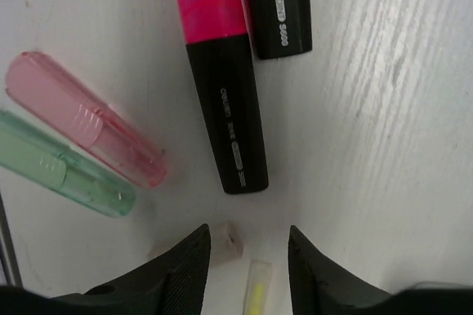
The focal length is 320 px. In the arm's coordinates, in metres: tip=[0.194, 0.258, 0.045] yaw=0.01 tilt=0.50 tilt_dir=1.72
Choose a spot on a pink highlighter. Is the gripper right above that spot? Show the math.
Pink highlighter: at (41, 85)
Where the gripper would land: (254, 204)
Gap right in the image ≈ -0.100 m
Gap up in the image ≈ 0.063 m
Image right, in the arm's axes = (cos(yaw), sin(yaw)) = (cos(0.01), sin(0.01)) = (1.000, 0.010)
Image up, in the arm's axes = (-sin(yaw), cos(yaw)) = (-0.010, 1.000)
Move = gap right × image right + gap up × image up = -0.100 × (1.000, 0.010) + 0.063 × (-0.010, 1.000) = (-0.101, 0.062) m
Target = tip + move = (0.194, 0.258) + (-0.101, 0.062) = (0.093, 0.320) m
Distance to move = √((-0.101)² + 0.062²) = 0.119 m
Lined up (within 0.02 m)? 0.119 ≥ 0.02, so no
